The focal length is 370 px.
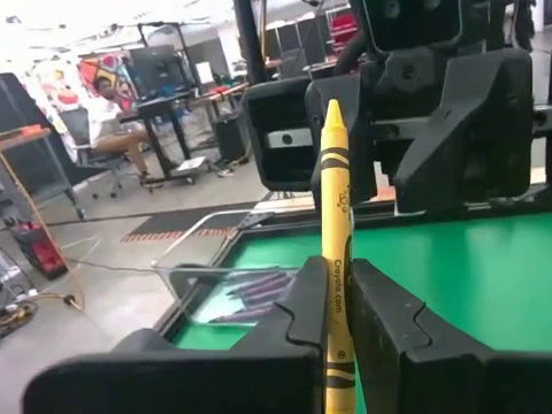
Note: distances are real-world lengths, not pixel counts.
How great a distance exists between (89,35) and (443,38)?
598.8cm

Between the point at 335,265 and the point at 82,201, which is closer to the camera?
the point at 335,265

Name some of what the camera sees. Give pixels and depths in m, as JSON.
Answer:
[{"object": "crayon", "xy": [335, 230], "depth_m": 0.103}]

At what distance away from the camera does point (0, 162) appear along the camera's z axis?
3.494 meters

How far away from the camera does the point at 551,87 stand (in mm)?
143

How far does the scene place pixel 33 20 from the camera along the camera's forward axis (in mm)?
4973

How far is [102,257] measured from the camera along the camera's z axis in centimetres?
316.2

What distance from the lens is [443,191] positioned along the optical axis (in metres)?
0.118

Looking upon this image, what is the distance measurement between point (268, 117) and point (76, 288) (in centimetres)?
300.3

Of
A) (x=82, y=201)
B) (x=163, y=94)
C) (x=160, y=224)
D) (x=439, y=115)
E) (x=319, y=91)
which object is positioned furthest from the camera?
(x=82, y=201)

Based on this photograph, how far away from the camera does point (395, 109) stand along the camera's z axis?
0.586 feet

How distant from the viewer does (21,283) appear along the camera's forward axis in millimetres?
3017

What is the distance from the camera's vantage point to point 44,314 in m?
2.558

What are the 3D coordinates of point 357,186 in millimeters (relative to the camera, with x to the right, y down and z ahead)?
(34, -8, 153)

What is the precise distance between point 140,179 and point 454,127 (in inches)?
198.16

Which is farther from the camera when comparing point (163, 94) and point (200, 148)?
point (200, 148)

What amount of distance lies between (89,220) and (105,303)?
2.004 metres

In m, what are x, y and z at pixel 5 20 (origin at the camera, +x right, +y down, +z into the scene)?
(-3.281, -2.274, 4.793)
